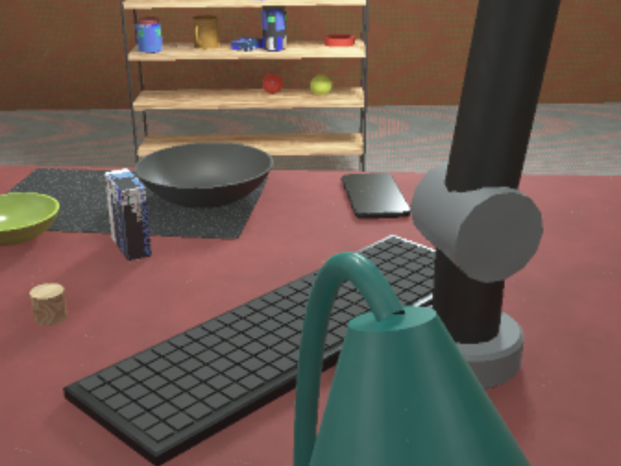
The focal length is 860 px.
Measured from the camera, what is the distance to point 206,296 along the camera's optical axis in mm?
885

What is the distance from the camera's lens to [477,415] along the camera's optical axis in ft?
1.218

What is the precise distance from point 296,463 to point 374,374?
0.524ft

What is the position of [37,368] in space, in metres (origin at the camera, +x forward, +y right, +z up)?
(0.760, -0.245, -0.122)

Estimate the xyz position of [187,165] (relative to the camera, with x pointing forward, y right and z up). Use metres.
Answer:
(1.192, -0.171, 0.093)

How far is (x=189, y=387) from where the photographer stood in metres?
0.703

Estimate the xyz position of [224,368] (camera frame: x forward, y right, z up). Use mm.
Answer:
(729, -74, -116)

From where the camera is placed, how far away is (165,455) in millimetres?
635

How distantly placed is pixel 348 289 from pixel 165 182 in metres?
0.395

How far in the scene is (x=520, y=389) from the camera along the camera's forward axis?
73.0 centimetres

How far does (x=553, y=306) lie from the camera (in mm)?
864

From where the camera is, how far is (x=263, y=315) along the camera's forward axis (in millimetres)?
814

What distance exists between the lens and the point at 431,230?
70.8cm

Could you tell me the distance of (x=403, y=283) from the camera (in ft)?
2.863
